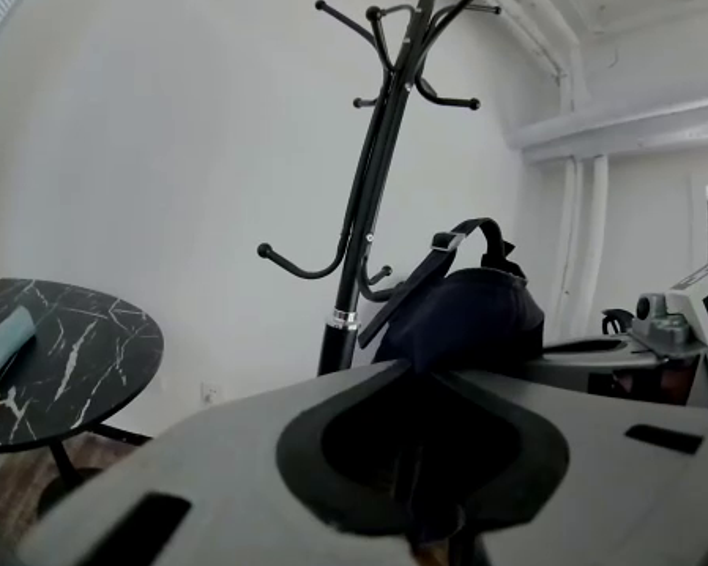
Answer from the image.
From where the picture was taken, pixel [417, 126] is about 98.5 cm away.
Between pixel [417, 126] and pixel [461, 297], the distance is 119.5 cm.
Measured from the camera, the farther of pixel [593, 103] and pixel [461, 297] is pixel [593, 103].
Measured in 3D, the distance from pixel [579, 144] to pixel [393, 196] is 124.5 cm.
